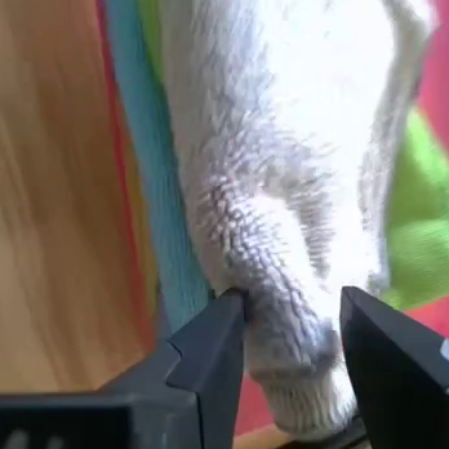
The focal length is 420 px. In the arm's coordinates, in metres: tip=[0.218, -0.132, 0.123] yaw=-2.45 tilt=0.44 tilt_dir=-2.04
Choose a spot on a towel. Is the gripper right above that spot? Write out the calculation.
Towel: pixel (280, 342)
Spot straight below the gripper: (294, 305)
Gap right in the image ~ -0.006 m
Gap up in the image ~ -0.008 m
Image right, in the arm's axes = (cos(yaw), sin(yaw)) = (cos(-2.45), sin(-2.45)) = (-0.770, -0.638)
Image up, in the arm's axes = (-sin(yaw), cos(yaw)) = (0.638, -0.770)
Move = gap right * image right + gap up * image up = -0.006 * (-0.770, -0.638) + (-0.008) * (0.638, -0.770) = (0.000, 0.010) m
New position = tip + move = (0.218, -0.132) + (0.000, 0.010) = (0.218, -0.122) m
Distance to move = sqrt(0.000**2 + 0.010**2) = 0.010 m
Lined up (within 0.02 m)? 0.010 < 0.02, so yes
